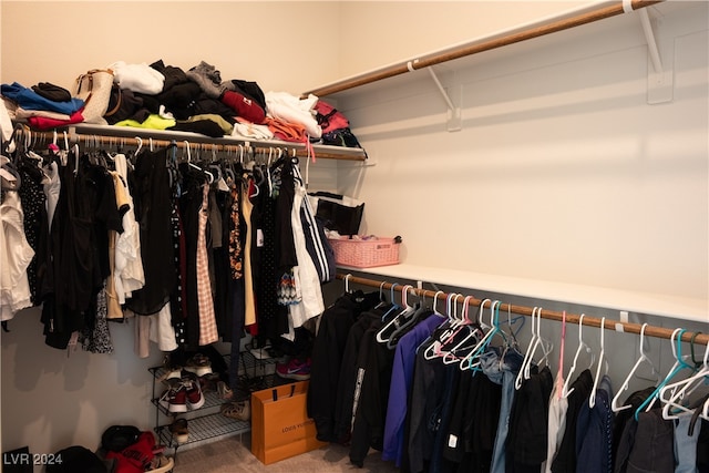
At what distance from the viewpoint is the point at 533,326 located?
2.15m

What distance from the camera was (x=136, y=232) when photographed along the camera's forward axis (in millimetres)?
1988

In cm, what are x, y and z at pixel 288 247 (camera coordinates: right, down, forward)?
(-30, 5, 224)

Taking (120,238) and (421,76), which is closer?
(120,238)

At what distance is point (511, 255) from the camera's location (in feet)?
7.71

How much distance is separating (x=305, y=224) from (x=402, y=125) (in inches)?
35.0

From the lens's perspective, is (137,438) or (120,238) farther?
(137,438)

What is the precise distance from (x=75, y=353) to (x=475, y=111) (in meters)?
2.31

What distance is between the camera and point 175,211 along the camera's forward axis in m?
2.12

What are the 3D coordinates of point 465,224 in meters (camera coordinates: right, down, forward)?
(0.58, -0.06, 2.54)

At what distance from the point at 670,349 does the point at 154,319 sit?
81.3 inches

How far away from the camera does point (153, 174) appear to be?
6.68 feet

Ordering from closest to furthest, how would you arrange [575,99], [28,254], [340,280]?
[28,254] < [575,99] < [340,280]

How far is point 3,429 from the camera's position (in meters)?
2.24

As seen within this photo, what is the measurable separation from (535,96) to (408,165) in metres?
0.81

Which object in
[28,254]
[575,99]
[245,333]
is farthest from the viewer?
[245,333]

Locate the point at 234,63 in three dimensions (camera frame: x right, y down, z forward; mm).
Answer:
(-702, -1010, 2869)

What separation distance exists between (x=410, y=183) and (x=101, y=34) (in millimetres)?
1751

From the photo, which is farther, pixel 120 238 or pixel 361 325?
pixel 361 325

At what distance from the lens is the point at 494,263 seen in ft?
7.95

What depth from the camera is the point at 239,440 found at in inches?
107

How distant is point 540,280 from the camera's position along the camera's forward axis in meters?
2.23

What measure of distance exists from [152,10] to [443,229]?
1912mm
